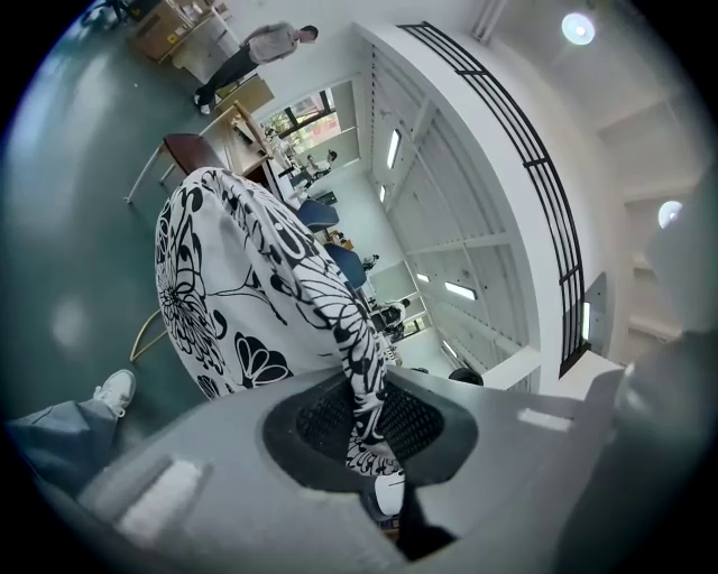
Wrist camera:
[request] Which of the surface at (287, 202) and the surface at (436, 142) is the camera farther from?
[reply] surface at (436, 142)
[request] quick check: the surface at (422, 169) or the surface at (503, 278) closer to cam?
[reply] surface at (503, 278)
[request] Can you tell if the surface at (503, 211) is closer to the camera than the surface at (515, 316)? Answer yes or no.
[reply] Yes
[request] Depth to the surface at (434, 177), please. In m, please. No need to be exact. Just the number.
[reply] 2.5
